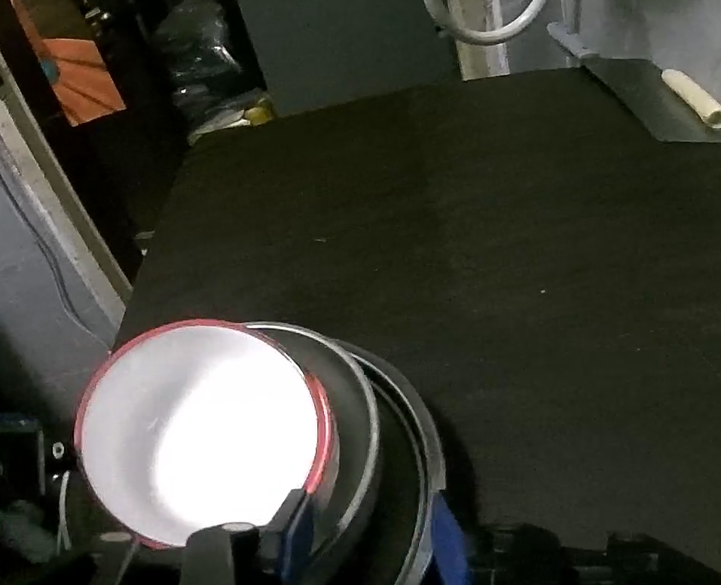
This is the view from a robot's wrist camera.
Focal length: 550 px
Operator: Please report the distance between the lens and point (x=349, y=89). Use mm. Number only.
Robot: 1151
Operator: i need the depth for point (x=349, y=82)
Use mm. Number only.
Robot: 1139
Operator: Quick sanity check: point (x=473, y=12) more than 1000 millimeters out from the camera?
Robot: no
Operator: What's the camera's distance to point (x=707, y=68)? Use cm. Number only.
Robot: 38.0
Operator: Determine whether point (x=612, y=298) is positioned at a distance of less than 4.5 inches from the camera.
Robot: no
